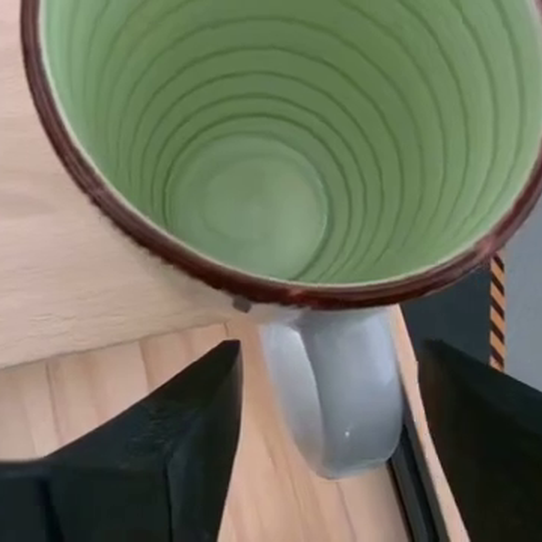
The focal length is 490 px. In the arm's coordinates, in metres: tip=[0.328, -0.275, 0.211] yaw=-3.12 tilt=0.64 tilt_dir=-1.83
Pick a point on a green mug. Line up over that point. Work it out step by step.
Green mug: at (294, 136)
Where the gripper would land: (336, 356)
Gap right in the image ≈ -0.007 m
Gap up in the image ≈ 0.060 m
Image right, in the arm's axes = (cos(yaw), sin(yaw)) = (cos(-3.12), sin(-3.12)) = (-1.000, -0.022)
Image up, in the arm's axes = (-sin(yaw), cos(yaw)) = (0.022, -1.000)
Move = gap right × image right + gap up × image up = -0.007 × (-1.000, -0.022) + 0.060 × (0.022, -1.000) = (0.008, -0.060) m
Goal = tip + move = (0.328, -0.275) + (0.008, -0.060) = (0.336, -0.335) m
Length of the move = √(0.008² + (-0.060)²) = 0.061 m
Lined up to begin with (within 0.02 m)? 0.061 ≥ 0.02, so no
